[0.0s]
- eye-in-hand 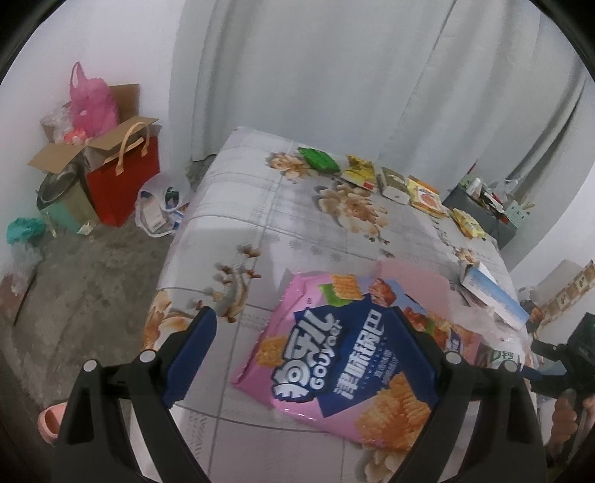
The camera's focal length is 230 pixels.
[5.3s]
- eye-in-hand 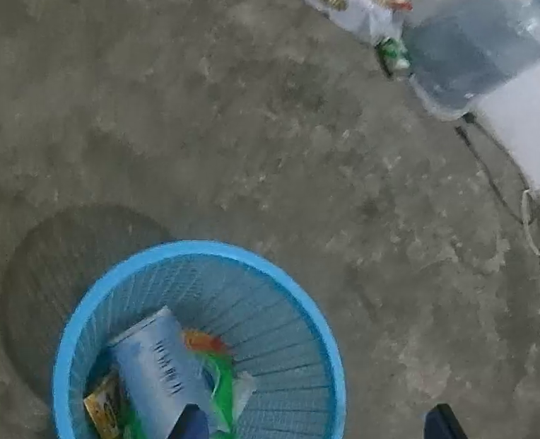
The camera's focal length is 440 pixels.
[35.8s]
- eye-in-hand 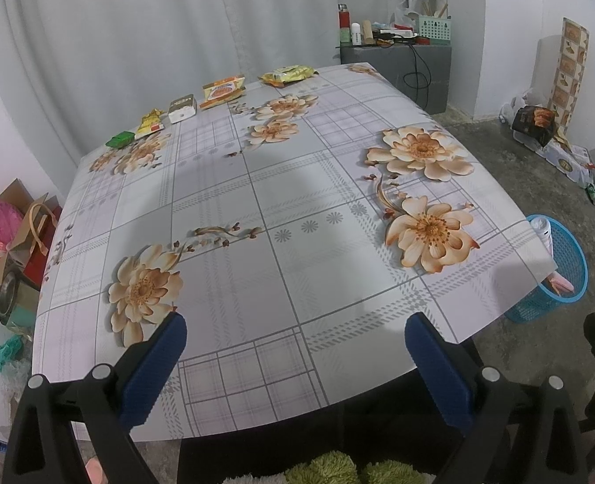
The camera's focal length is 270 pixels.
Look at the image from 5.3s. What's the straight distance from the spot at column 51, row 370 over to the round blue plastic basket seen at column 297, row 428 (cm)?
It's about 29.4 cm.
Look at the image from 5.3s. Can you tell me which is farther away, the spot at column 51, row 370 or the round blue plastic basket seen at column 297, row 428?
The spot at column 51, row 370 is deeper.
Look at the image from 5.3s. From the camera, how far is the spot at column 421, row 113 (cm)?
Its depth is about 101.0 cm.
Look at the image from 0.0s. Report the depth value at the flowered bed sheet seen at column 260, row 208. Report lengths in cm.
About 27.8 cm from the camera.
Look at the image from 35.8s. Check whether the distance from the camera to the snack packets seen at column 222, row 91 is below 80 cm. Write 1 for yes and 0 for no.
1
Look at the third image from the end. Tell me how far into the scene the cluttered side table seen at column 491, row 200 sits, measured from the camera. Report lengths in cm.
That's 94.3 cm.
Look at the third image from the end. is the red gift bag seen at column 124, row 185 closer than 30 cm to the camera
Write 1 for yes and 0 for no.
0
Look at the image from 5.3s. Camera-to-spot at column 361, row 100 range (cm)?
Roughly 90.0 cm.
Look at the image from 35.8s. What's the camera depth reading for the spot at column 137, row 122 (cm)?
The spot at column 137, row 122 sits about 99.7 cm away.
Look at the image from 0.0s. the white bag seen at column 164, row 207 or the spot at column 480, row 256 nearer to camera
The spot at column 480, row 256 is nearer the lens.
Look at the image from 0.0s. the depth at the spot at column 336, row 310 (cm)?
The spot at column 336, row 310 sits about 18.7 cm away.
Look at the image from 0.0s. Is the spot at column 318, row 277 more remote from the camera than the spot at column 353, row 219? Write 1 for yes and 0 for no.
0
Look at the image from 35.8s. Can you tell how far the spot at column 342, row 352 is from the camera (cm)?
Roughly 17.5 cm from the viewpoint.
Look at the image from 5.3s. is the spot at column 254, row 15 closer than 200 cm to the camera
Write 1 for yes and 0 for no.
1
